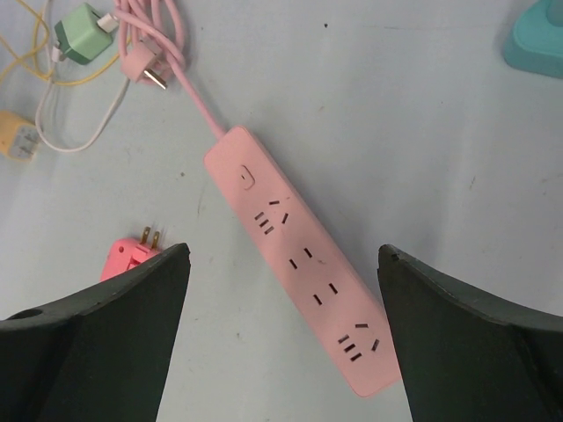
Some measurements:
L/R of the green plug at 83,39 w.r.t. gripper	left
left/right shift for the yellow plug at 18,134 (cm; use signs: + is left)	+27.8
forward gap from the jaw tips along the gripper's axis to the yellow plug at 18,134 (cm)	20.8
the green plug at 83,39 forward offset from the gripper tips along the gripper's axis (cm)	26.3
